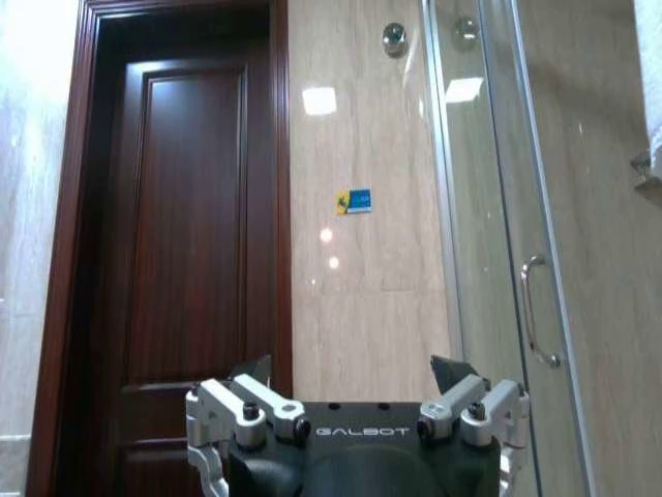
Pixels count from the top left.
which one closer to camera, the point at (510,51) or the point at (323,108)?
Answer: the point at (510,51)
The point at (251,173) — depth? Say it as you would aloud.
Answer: one hundred twenty-four centimetres
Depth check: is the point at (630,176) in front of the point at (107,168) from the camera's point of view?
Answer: yes
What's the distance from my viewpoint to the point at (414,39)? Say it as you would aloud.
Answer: one hundred twenty centimetres
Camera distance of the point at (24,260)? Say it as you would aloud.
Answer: one hundred thirteen centimetres
